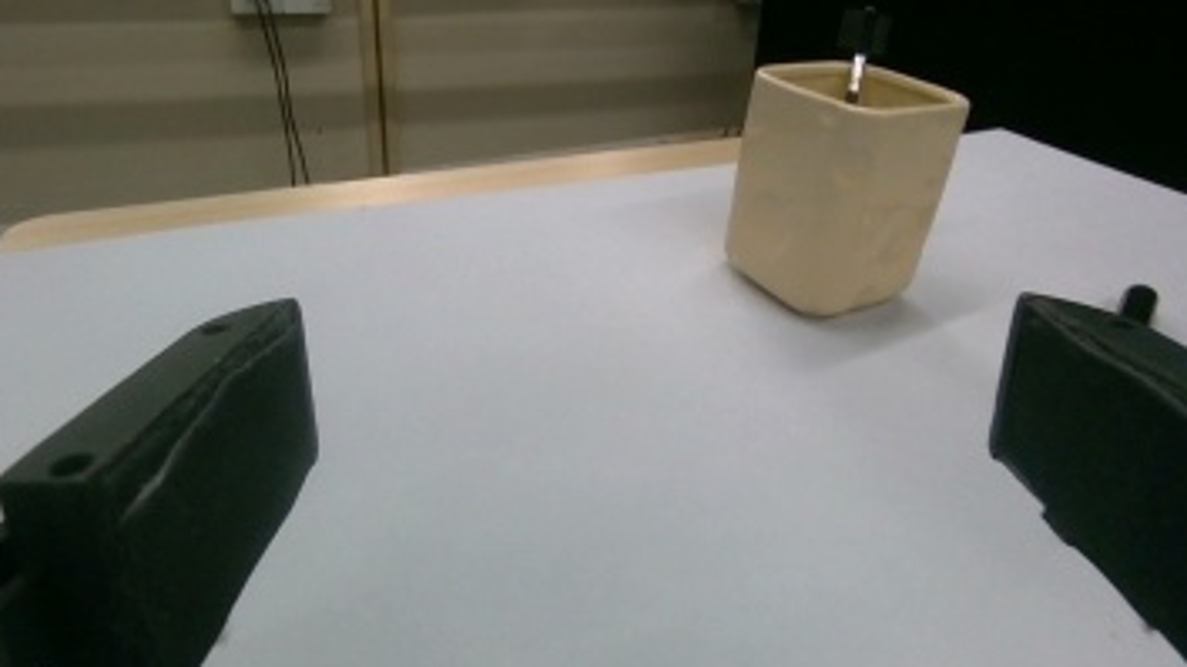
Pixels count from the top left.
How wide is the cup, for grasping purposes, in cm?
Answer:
My estimate is 9.6cm.
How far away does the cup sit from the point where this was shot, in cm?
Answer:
Estimated at 31.6cm.
